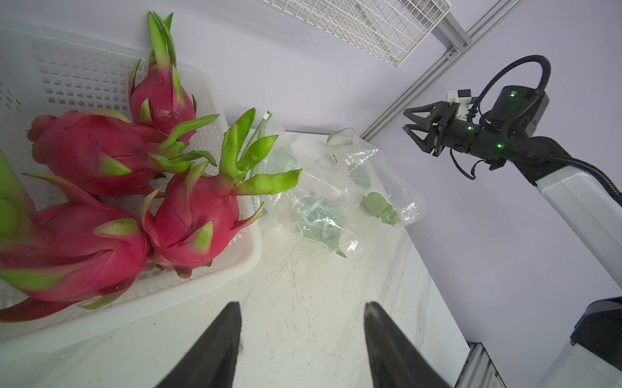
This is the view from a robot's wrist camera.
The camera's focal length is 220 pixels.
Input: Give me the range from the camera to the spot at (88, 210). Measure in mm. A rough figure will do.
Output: 215
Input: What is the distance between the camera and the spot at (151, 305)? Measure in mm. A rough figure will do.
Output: 214
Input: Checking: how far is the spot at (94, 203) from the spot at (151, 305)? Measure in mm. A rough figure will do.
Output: 114
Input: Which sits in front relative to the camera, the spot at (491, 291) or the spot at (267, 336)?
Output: spot at (267, 336)
